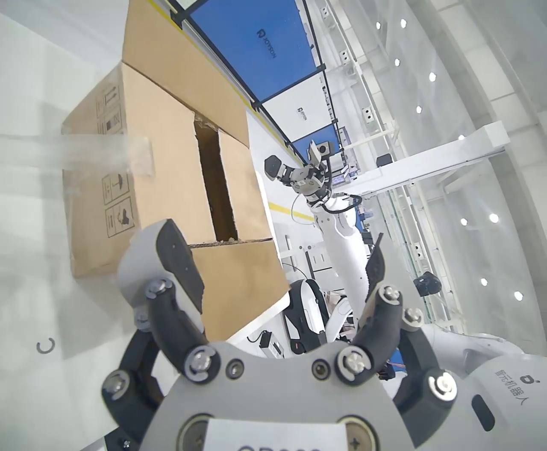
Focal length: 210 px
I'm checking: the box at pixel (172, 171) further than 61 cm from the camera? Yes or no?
no
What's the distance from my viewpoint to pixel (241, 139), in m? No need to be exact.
0.47 m
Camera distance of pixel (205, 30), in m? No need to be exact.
1.99 m
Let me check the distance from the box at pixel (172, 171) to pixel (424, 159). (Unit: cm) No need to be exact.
608 cm
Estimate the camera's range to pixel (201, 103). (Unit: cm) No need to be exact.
35 cm
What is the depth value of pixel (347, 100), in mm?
5606 mm
